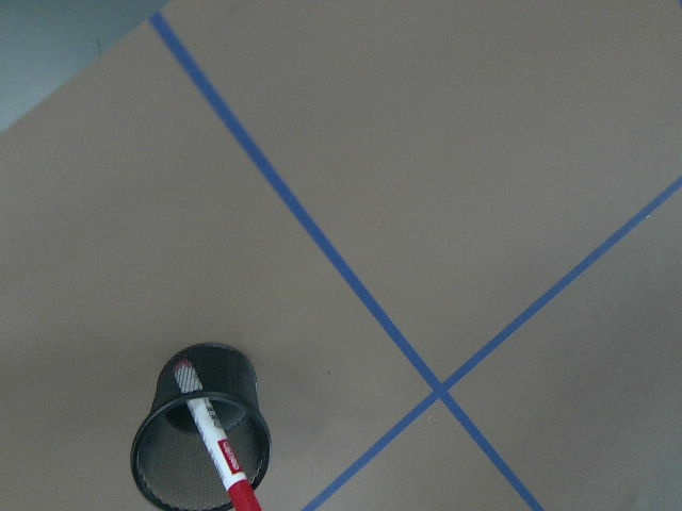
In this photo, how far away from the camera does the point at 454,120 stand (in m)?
0.43

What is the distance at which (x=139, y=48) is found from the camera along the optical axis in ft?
1.20

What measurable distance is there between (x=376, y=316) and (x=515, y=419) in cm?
19.4

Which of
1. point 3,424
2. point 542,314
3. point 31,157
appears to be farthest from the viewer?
point 542,314

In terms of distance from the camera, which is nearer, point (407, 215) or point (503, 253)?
point (407, 215)

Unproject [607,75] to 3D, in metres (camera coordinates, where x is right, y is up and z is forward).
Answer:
(0.245, 0.168, 0.453)

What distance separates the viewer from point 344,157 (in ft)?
1.36

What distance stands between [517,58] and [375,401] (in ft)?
1.10

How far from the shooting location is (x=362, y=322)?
451 mm

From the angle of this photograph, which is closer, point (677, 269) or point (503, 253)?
point (503, 253)

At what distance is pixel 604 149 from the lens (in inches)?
18.43

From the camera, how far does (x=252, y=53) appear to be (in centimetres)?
38.4

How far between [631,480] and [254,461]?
1.480ft

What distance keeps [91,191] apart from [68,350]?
0.429ft

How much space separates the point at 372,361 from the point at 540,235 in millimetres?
200

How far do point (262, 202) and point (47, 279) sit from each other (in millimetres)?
177

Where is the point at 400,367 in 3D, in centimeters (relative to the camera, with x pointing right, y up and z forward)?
(5.6, -10.5, 46.9)

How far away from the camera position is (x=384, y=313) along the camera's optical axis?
45.4 centimetres

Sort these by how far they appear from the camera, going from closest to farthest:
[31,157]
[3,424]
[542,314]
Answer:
1. [31,157]
2. [3,424]
3. [542,314]

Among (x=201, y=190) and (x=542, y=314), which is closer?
(x=201, y=190)

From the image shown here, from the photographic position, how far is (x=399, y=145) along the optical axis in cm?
42.4

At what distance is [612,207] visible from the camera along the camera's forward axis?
0.48 m

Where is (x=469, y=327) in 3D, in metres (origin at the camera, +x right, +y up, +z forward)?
(0.123, -0.067, 0.476)
